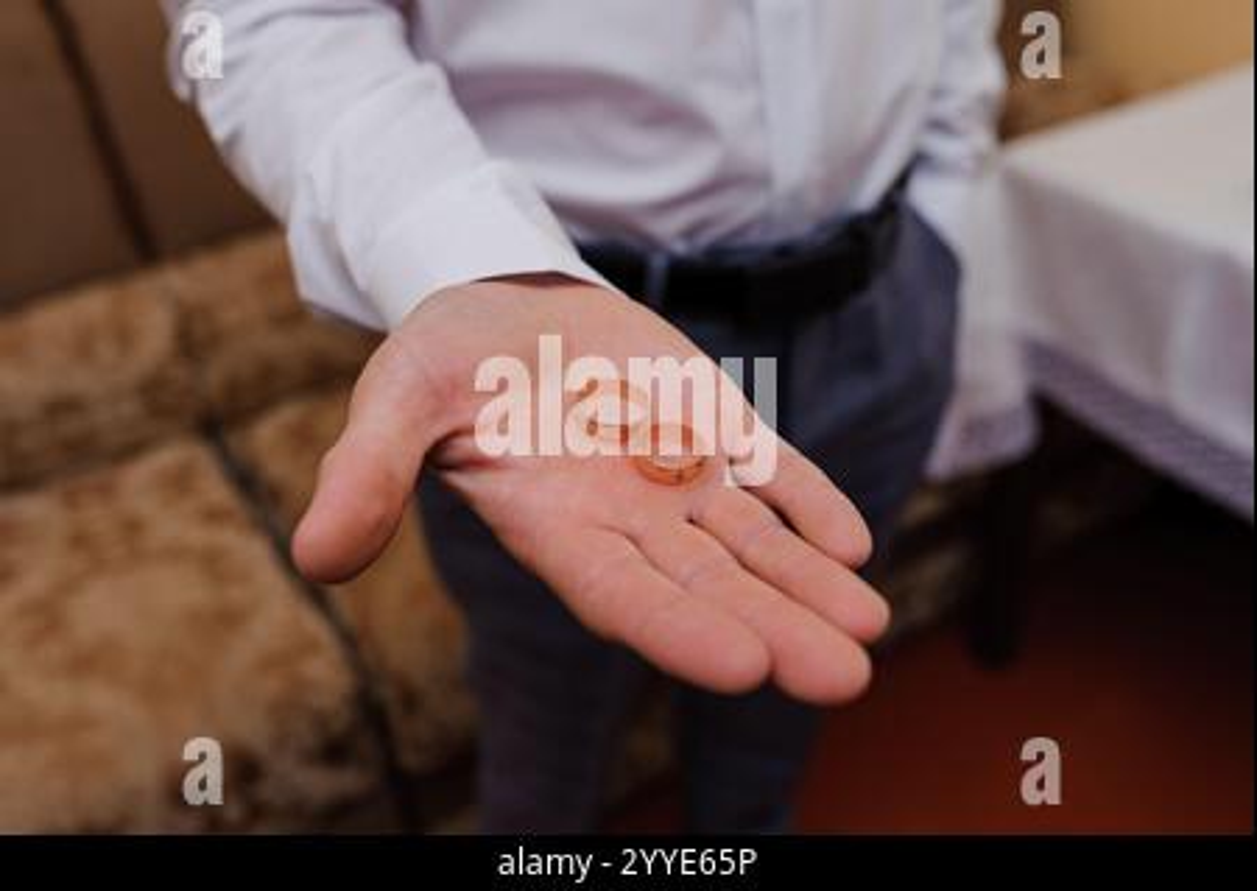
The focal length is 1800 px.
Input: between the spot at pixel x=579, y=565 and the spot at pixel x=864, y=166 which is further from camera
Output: The spot at pixel x=864, y=166 is deeper.
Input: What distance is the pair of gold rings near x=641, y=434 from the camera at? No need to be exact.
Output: About 53 centimetres from the camera.
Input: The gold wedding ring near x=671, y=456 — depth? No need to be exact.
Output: Looks like 53 centimetres.
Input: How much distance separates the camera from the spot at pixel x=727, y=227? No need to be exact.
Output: 66 centimetres, roughly.
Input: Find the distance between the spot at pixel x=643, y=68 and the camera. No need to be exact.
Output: The camera is 61 centimetres from the spot at pixel x=643, y=68.
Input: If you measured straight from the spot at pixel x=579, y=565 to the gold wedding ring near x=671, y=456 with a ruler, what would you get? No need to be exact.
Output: It's about 5 centimetres.
